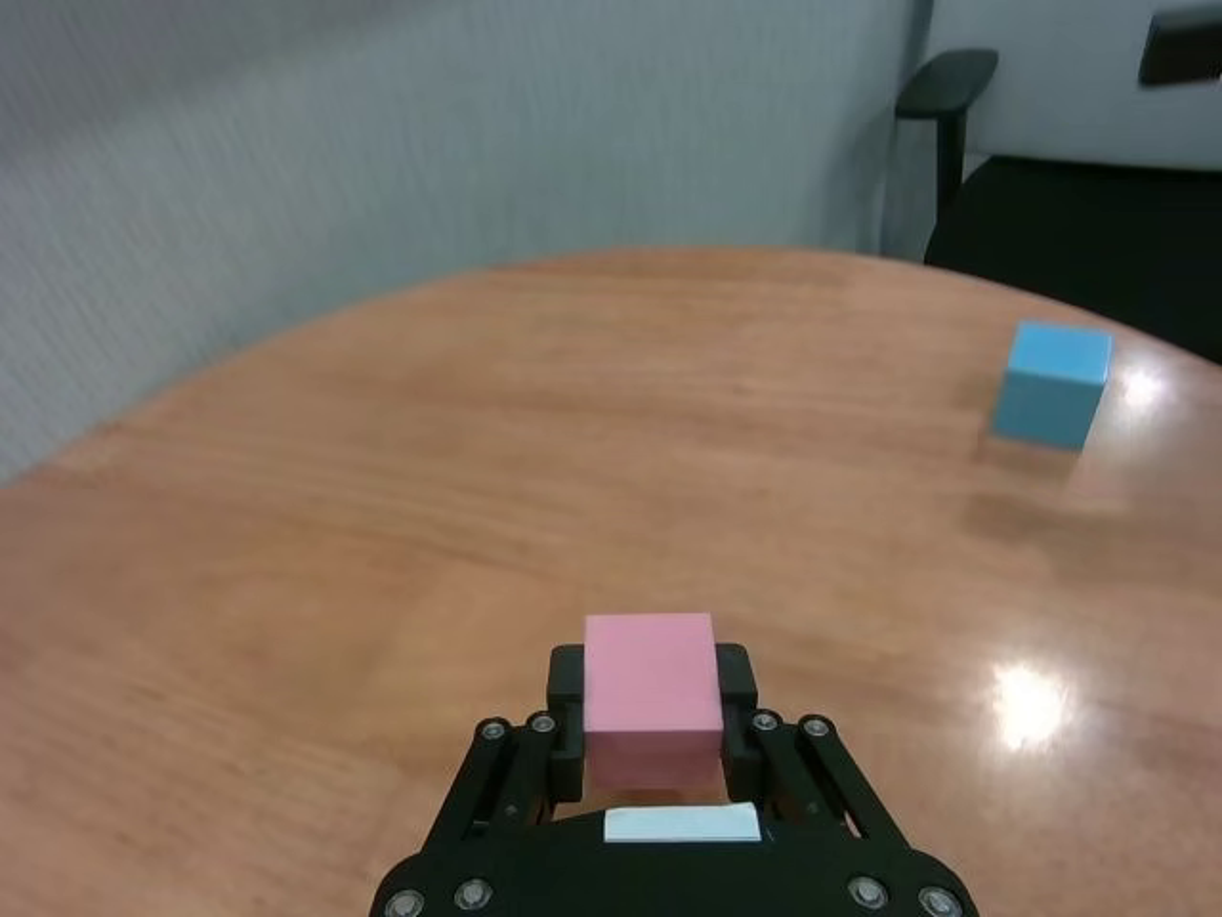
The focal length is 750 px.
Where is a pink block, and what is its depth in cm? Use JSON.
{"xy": [652, 663], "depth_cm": 16.5}
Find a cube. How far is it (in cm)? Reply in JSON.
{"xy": [1054, 383], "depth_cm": 24.8}
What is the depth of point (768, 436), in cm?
29.2
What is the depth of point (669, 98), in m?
0.684
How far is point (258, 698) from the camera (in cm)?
24.3
